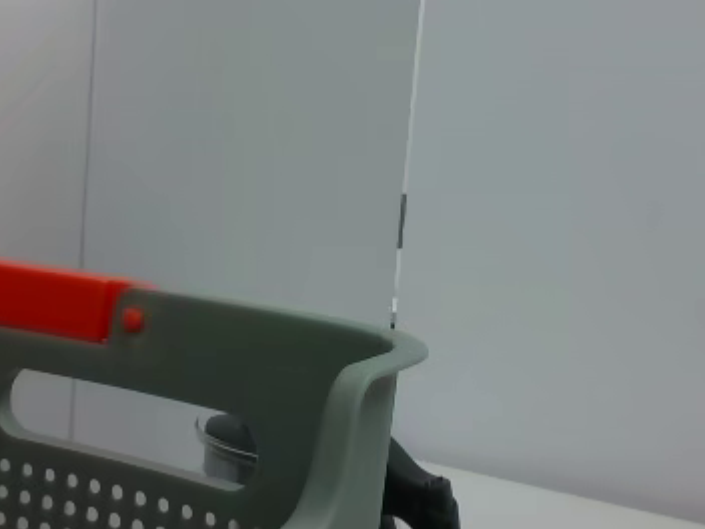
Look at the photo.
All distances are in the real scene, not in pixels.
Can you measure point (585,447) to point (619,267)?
135 millimeters.
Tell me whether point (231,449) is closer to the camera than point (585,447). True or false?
True.
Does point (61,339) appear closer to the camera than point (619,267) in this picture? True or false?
True.
